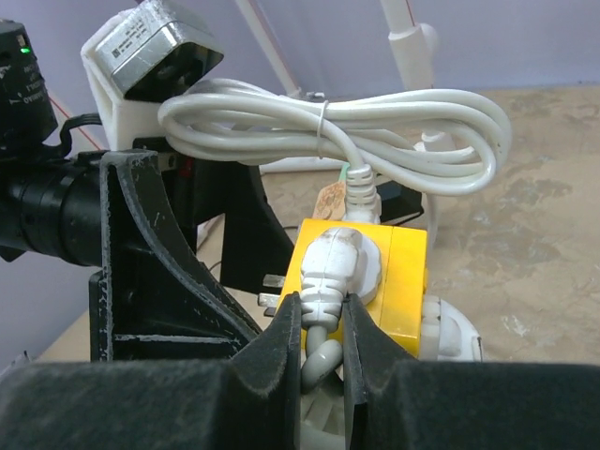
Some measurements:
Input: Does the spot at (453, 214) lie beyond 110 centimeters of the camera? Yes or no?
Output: No
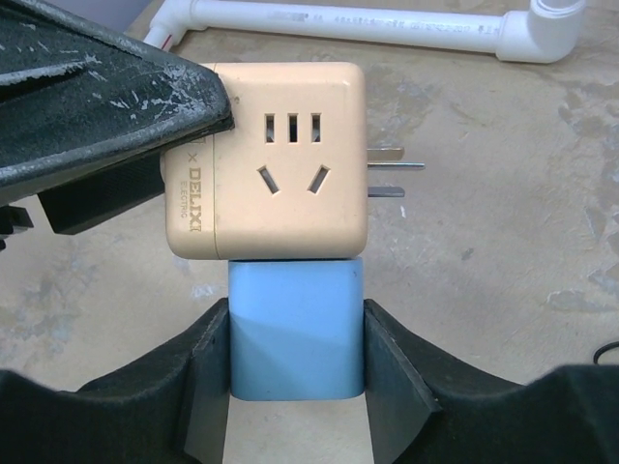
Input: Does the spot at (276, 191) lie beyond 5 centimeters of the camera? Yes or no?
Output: Yes
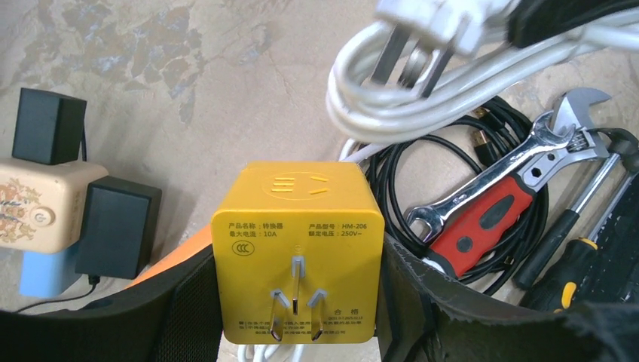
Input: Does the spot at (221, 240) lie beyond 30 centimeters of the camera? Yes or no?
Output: No
